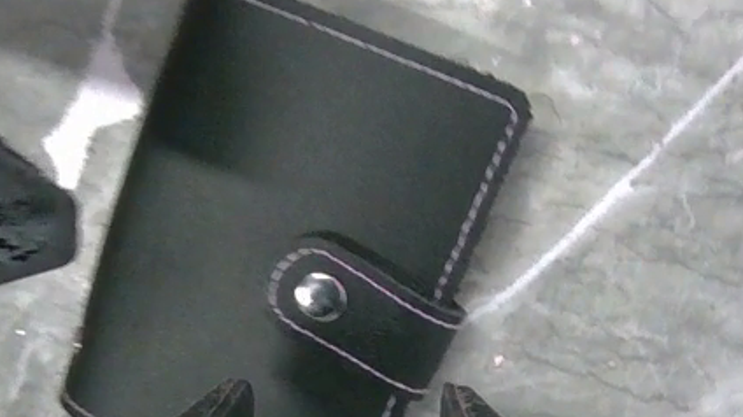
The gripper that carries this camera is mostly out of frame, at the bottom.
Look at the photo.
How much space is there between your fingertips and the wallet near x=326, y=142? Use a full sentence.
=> The Euclidean distance from the gripper fingertips to the wallet near x=326, y=142 is 5.3 centimeters.
